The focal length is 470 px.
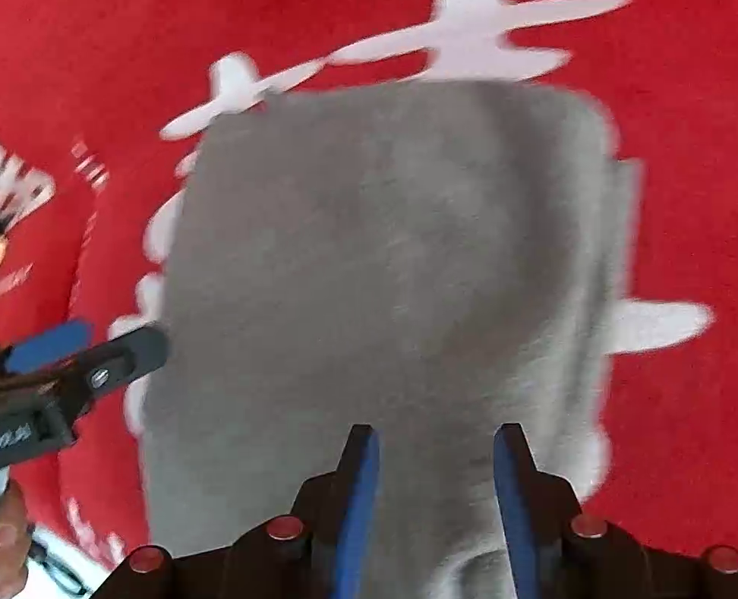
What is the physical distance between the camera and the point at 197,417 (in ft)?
0.67

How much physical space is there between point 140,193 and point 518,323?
1.159ft

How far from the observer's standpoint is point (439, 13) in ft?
0.79

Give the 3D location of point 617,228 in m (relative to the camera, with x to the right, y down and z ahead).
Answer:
(0.086, -0.026, 0.146)

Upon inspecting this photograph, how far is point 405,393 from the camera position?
154 millimetres

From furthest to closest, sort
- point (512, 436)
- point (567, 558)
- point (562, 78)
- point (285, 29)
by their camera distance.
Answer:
point (285, 29) → point (562, 78) → point (512, 436) → point (567, 558)

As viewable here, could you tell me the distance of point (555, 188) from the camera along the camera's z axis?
13.8 centimetres

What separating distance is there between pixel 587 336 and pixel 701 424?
0.193 feet

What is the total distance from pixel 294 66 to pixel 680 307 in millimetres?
279

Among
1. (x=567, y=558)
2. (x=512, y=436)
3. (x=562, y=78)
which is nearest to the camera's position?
(x=567, y=558)

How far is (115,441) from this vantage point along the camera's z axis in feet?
1.04

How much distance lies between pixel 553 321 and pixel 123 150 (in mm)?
445

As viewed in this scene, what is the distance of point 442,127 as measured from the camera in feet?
0.55

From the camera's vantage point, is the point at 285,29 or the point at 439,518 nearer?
the point at 439,518

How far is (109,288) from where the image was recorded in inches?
14.11

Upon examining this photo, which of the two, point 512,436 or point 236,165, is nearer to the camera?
point 512,436

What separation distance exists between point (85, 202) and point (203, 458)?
0.43 m

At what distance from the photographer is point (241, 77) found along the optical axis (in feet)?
1.05

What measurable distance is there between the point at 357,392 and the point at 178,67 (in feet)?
1.01

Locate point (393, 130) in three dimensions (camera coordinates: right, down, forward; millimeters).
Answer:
(9, -68, 180)

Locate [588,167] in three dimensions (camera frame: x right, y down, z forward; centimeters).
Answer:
(7.0, -4.4, 13.6)

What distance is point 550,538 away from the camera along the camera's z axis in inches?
2.76

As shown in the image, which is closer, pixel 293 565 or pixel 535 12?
pixel 293 565
